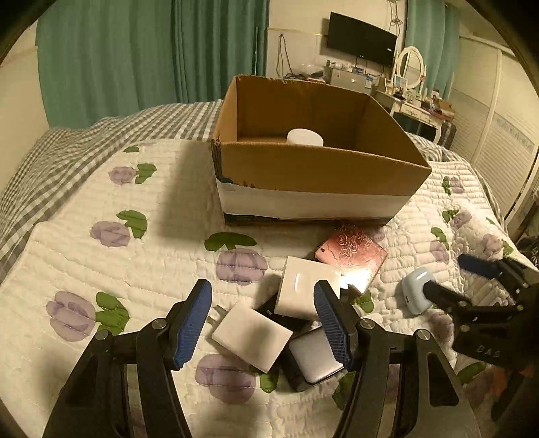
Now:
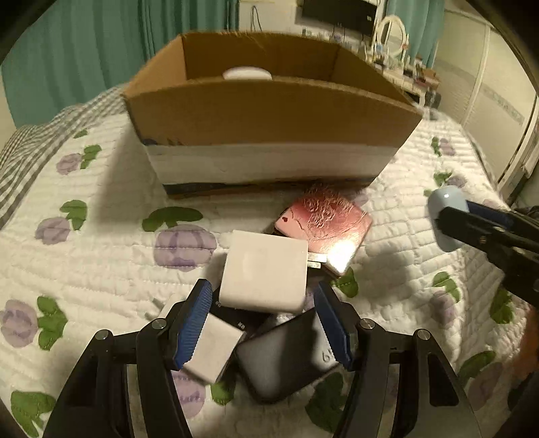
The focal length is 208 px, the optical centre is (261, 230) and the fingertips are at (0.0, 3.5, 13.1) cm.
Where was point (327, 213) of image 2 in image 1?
[354, 247]
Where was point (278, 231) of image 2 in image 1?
[317, 259]
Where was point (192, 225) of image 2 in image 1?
[248, 249]
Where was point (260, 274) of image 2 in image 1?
[305, 292]
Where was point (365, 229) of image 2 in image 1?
[381, 260]
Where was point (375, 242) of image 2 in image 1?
[388, 271]
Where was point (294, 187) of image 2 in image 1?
[327, 224]
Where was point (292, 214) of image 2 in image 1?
[327, 246]
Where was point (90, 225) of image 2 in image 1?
[152, 237]
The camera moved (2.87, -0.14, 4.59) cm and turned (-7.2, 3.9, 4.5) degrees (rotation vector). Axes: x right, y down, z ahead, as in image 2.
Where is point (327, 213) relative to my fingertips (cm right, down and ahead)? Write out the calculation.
Same point in image 1: (354, 247)
Lens distortion: too large to triangulate
Depth ≈ 16.5 cm
Right of the camera ≈ 5.5 cm
Down from the camera ≈ -1.4 cm
Offset = (right, down, depth) − fingertips = (5.5, -1.4, 16.5) − (0.0, 3.5, 13.1) = (5.5, -4.9, 3.4) cm
If I closed now, would that point be between the fingertips? no
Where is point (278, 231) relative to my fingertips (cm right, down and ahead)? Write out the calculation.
Same point in image 1: (317, 259)
Lens distortion: small
Corrected for the turn = (317, 259) rotated by (7.2, -3.9, -4.5) degrees = (303, 229)
Parallax in x = 303 − 278 = 25 px
Pixels from centre = 303 − 261 = 42 px
Depth = (focal length × move right − pixels from centre × move ahead) / parallax = (208 × 2.87 − 42 × 4.59) / 25 = (596.96 − 192.78) / 25 = 404.18 / 25 = 16.2 cm
Right of the camera = (x − centre x) × depth / focal length = (278 − 261) × 16.2 / 208 = 1.3 cm
Down from the camera = (y − centre y) × depth / focal length = (231 − 230) × 16.2 / 208 = 0.1 cm
Offset = (right, down, depth) − fingertips = (1.3, 0.1, 16.2) − (0.0, 3.5, 13.1) = (1.3, -3.4, 3.1) cm
If I closed now, would that point be between the fingertips? no
